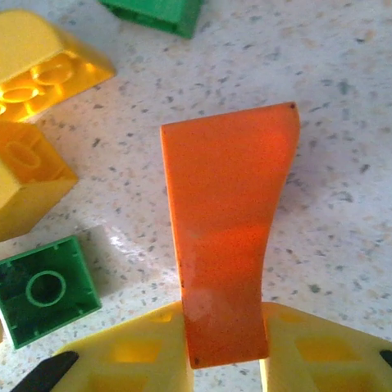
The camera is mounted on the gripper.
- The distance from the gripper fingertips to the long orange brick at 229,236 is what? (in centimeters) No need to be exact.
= 3
